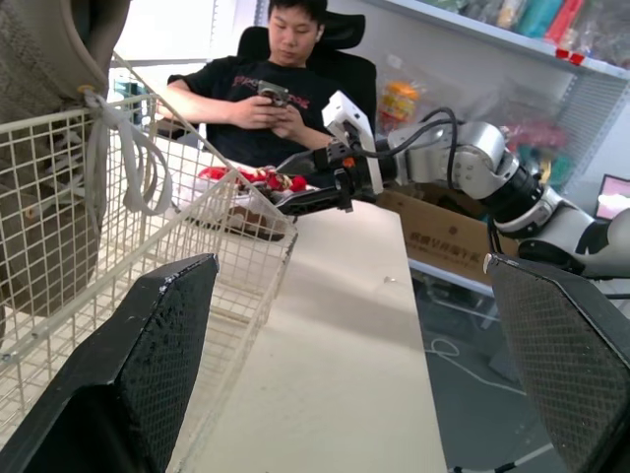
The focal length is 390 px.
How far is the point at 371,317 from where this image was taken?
45.1 centimetres

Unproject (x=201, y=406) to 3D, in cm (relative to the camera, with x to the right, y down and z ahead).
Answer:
(-8.6, 13.3, 29.5)

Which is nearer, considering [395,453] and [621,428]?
[621,428]

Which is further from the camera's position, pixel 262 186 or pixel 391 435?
pixel 262 186

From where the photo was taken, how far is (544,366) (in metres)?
0.08

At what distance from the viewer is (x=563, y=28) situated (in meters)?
1.27

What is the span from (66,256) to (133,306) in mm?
237

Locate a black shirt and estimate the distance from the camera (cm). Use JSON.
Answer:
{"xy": [228, 87], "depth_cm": 114.9}

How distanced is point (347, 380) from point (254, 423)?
0.333ft

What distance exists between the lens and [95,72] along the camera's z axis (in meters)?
0.21

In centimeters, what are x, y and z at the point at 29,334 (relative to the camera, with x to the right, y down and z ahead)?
(-11.7, 4.1, 15.7)

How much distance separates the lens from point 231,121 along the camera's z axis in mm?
1029

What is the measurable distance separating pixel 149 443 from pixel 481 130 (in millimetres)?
409

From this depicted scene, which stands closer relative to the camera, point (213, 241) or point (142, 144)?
point (142, 144)

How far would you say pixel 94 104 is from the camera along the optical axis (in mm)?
221

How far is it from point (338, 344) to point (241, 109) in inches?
30.99

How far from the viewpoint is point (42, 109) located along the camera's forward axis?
20.8 centimetres

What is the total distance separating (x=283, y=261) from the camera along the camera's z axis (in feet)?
1.16
